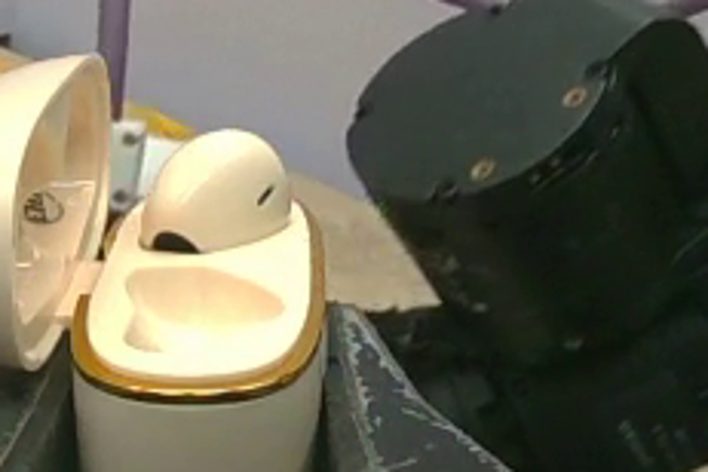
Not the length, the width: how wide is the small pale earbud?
Around 0.6 in across.
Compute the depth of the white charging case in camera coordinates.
It's roughly 4.1 in from the lens.
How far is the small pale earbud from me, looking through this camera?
Roughly 4.9 in from the viewpoint.
